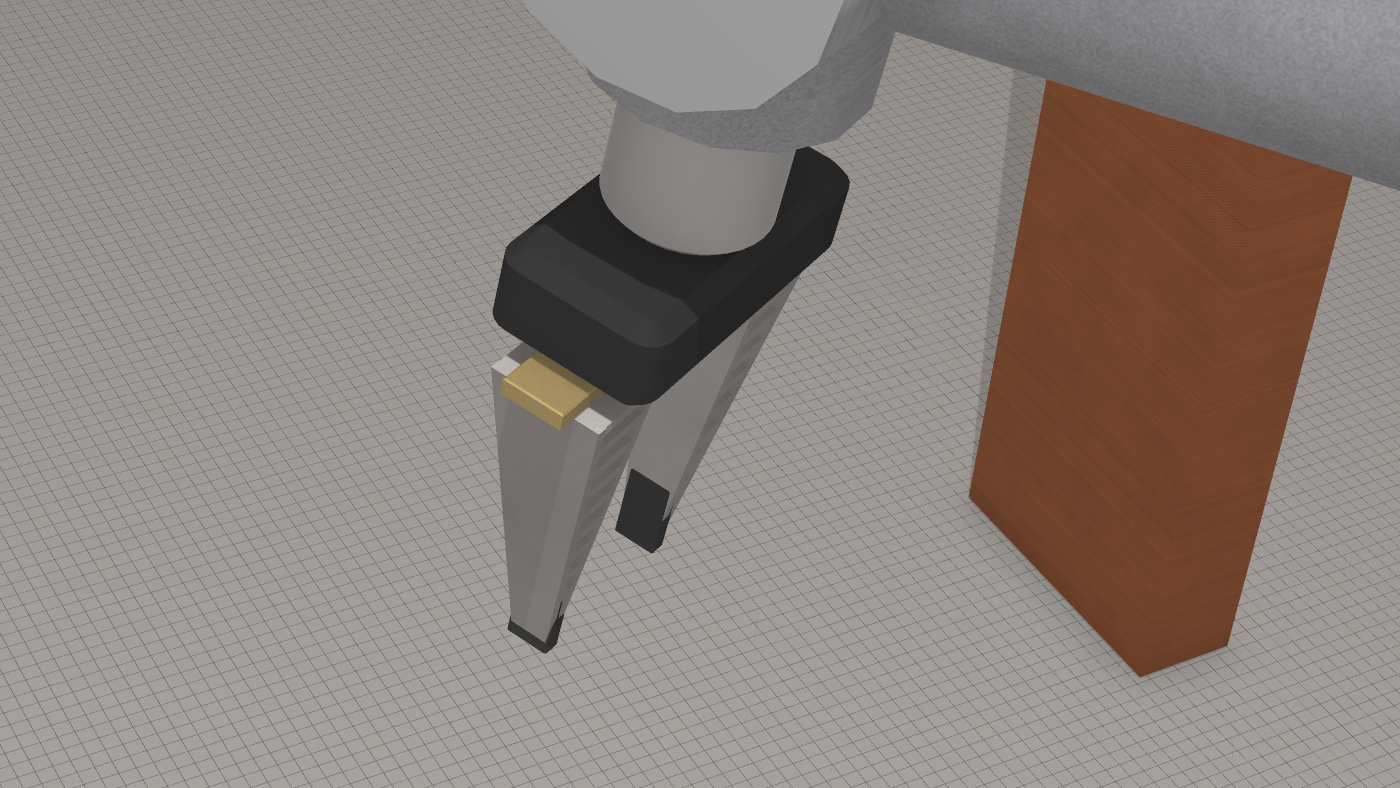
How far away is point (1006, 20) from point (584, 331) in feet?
0.517

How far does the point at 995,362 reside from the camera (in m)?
2.511

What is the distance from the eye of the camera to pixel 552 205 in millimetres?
2915

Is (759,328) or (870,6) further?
(759,328)

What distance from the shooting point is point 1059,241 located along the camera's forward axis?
2381mm

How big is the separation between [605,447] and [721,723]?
5.232 ft

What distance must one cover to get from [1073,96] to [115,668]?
884mm

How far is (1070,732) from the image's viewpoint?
2.383 meters

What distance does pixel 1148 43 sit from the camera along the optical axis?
63.2 cm

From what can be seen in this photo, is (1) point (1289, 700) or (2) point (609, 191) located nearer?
(2) point (609, 191)

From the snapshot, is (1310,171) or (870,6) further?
(1310,171)

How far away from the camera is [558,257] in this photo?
0.758 metres

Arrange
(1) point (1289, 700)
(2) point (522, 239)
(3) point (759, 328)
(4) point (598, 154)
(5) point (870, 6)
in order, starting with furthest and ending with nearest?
(4) point (598, 154) → (1) point (1289, 700) → (3) point (759, 328) → (2) point (522, 239) → (5) point (870, 6)

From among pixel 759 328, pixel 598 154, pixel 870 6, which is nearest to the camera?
pixel 870 6

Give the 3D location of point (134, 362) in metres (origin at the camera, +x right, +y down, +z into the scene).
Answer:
(-0.510, -0.028, 2.658)

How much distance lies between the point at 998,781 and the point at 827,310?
630mm

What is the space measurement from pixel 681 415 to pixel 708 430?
0.039 feet

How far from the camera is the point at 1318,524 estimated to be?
103.27 inches

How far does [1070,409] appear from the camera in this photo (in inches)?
95.59

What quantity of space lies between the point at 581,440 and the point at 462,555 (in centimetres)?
172.8

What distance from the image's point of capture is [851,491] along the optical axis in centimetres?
260.2

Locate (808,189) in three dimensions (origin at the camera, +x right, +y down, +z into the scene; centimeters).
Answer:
(2.9, -5.6, 80.0)

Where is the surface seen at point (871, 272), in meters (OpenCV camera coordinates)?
(0.167, -0.118, 2.872)
